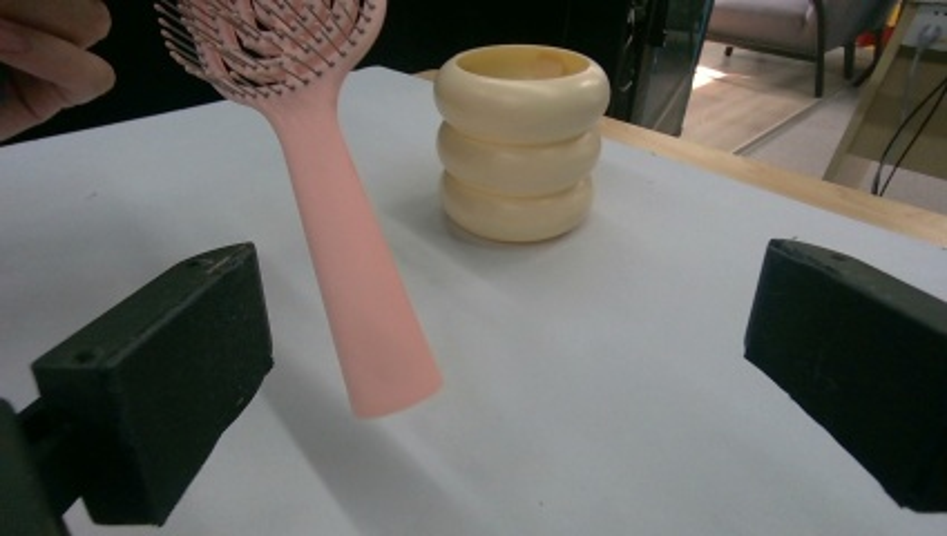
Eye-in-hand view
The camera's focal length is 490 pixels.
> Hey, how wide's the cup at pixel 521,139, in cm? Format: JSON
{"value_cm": 9.6}
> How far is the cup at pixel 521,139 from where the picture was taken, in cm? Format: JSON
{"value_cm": 26.1}
